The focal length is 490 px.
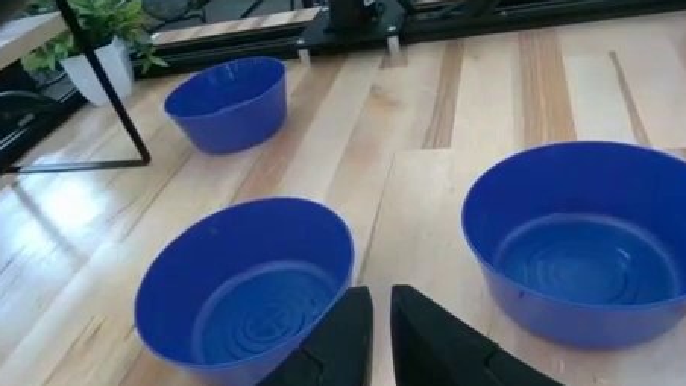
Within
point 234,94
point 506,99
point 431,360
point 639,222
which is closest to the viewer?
point 431,360

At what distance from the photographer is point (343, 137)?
17.81 inches

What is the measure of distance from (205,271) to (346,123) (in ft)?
0.718

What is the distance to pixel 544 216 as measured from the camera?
302 millimetres

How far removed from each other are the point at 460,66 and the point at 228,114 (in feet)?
0.795

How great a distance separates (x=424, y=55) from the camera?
559mm

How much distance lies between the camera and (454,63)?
0.527 m

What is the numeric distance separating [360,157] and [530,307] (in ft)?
0.740

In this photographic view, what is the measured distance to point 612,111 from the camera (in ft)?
1.282

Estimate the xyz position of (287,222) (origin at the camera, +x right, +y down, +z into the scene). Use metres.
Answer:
(-0.035, 0.019, 0.312)

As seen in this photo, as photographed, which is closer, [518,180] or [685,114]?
[518,180]

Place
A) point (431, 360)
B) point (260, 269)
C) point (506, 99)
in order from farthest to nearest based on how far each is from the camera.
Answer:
point (506, 99), point (260, 269), point (431, 360)

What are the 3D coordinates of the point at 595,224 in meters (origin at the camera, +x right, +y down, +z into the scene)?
(0.151, 0.019, 0.294)

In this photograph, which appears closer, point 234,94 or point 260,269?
point 260,269

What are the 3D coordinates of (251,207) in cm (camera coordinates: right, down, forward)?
(-5.8, 0.9, 31.2)

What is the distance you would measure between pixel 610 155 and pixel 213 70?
390 millimetres

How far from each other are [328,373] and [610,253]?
10.28 inches

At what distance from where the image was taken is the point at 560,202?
0.299 meters

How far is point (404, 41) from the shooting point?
0.589 metres

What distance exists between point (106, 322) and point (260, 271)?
4.34 inches

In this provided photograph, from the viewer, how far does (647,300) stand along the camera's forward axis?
0.247 meters

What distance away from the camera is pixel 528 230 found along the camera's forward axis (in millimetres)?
300

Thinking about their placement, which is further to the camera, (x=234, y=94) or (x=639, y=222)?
(x=234, y=94)
